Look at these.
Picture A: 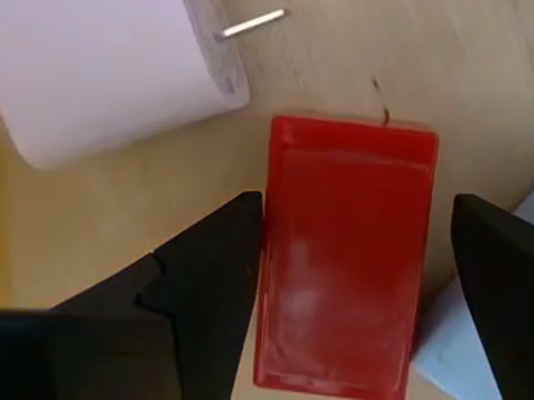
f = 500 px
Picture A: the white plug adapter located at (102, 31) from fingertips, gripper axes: 2.0 inches to the left, 1.6 inches up, 0.0 inches back
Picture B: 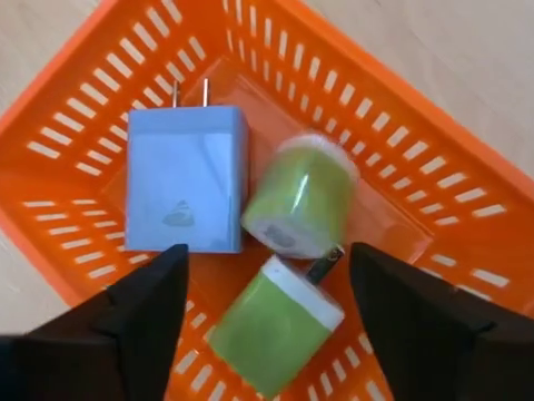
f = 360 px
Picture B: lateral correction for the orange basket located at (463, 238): right
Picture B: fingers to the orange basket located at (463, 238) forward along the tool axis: 0.8 inches
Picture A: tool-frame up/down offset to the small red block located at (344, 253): 0.3 inches down
